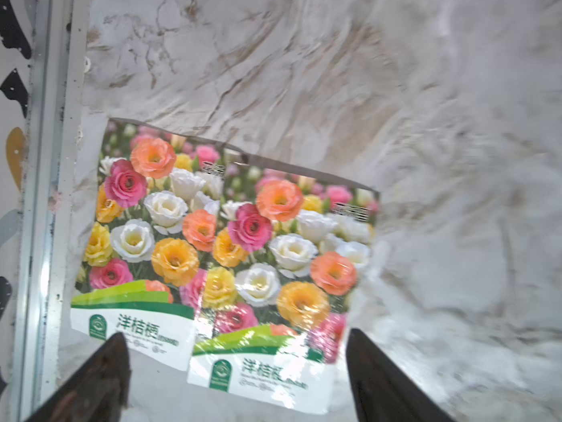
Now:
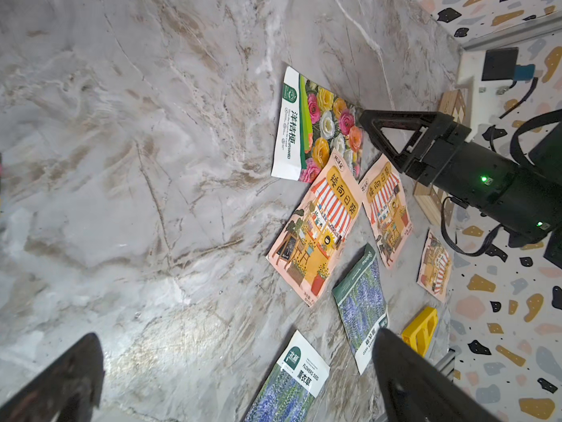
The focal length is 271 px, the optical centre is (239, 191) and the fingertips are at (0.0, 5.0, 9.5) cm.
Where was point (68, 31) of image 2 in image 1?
[456, 79]
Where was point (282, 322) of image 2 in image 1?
out of view
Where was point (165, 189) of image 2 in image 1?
[525, 248]
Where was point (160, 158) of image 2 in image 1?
[526, 211]
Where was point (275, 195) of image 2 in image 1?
out of view
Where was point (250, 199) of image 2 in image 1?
out of view
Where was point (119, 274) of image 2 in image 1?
[450, 324]
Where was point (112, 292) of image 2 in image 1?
[440, 340]
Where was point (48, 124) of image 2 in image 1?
[421, 169]
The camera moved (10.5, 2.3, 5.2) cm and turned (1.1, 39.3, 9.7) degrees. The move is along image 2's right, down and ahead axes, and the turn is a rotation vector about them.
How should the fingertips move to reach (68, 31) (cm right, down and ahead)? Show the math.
Same point in image 1: (456, 79)
Lens distortion: small
Without the rotation = (456, 79) rotated by (-1.1, -39.3, -9.7) degrees = (220, 94)
Disparity in x = 220 − 68 = 152 px
Pixels from centre = 220 − 239 = -19 px
Depth = (focal length × move right − pixels from centre × move ahead) / disparity = (271 × 10.5 − (-19) × 5.2) / 152 = (2845.5 − (-98.8)) / 152 = 2944.3 / 152 = 19.4 cm
Right of the camera ≈ -12.3 cm
Down from the camera ≈ -10.8 cm
Offset = (right, down, depth) − fingertips = (-12.3, -10.8, 19.4) − (0.0, 5.0, 9.5) = (-12.3, -15.8, 9.9) cm
Between the fingers? no
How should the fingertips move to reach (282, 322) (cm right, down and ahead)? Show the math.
Same point in image 1: out of view, so can't triangulate
Depth by eye ≈ 32.6 cm
Right of the camera ≈ 5.2 cm
Down from the camera ≈ 14.8 cm
Offset = (right, down, depth) − fingertips = (5.2, 14.8, 32.6) − (0.0, 5.0, 9.5) = (5.2, 9.8, 23.1) cm
Between the fingers? no
